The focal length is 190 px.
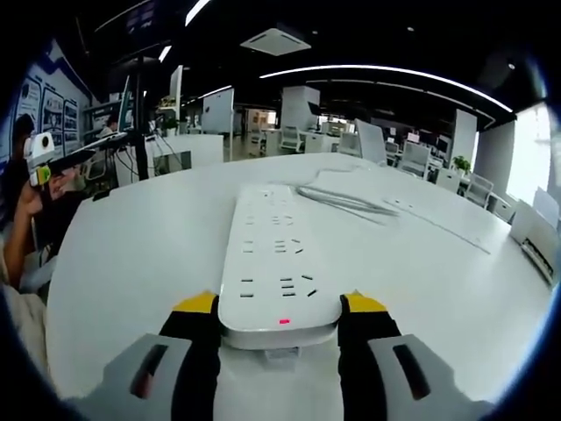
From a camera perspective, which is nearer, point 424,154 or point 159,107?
point 424,154

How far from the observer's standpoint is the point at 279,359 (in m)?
0.09

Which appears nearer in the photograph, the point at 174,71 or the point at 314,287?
the point at 314,287

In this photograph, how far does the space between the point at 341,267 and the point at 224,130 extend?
2.44 meters

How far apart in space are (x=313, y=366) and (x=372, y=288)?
0.304ft

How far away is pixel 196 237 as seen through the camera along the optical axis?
0.20 metres

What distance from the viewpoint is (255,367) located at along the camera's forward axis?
0.270 ft

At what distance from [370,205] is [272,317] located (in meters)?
0.30

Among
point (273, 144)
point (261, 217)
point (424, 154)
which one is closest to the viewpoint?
point (261, 217)

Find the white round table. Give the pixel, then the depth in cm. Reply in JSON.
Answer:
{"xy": [131, 254], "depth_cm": 15.4}

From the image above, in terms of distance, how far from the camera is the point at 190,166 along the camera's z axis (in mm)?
1735

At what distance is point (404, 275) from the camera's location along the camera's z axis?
158mm

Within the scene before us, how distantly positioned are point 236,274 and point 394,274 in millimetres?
161

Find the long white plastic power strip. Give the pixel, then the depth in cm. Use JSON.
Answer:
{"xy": [273, 262], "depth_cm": 11.8}

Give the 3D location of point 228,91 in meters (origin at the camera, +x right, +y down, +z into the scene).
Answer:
(-0.657, -1.555, 1.916)

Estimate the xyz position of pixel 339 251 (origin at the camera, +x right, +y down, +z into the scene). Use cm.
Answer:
(6.7, 4.3, 19.7)

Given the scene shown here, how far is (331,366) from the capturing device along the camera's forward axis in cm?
8.4

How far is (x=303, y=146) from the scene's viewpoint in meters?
3.78

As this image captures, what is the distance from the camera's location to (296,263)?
0.12m
